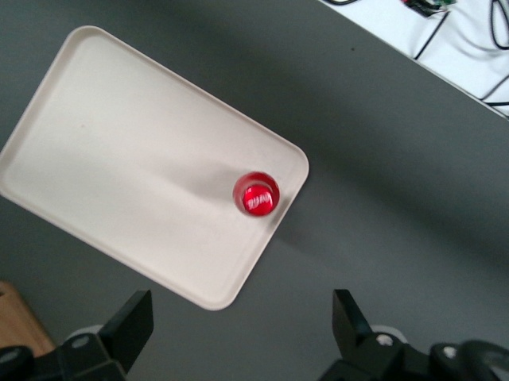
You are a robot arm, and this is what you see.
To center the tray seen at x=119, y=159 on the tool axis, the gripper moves 18.8 cm to the left and 6.2 cm up.
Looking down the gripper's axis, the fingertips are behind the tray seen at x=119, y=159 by 28.6 cm.
